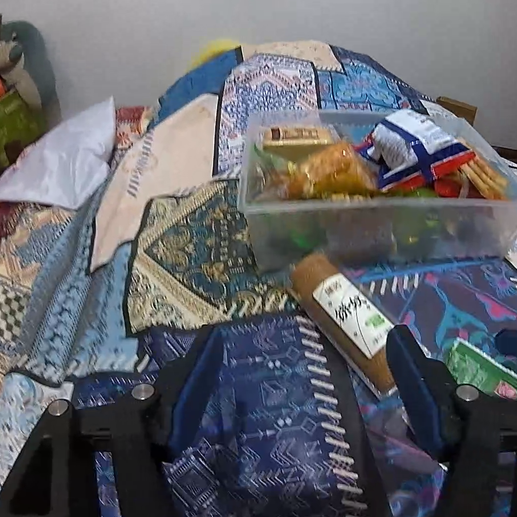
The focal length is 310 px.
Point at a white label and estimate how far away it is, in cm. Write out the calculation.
Position in the image: (362, 322)
Edges: (340, 326), (368, 299)
Apparent span = √((368 - 340)² + (326 - 299)²) = 39 px
Physical span ≈ 2.5 cm
Depth = focal length · physical span / apparent span = 310 · 2.5 / 39 = 19.9 cm
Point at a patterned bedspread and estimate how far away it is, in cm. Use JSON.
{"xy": [71, 306], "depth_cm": 25.4}
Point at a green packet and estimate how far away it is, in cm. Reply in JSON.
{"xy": [470, 365], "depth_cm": 15.3}
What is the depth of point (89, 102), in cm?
115.5
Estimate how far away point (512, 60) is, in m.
1.254
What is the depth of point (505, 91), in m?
1.417
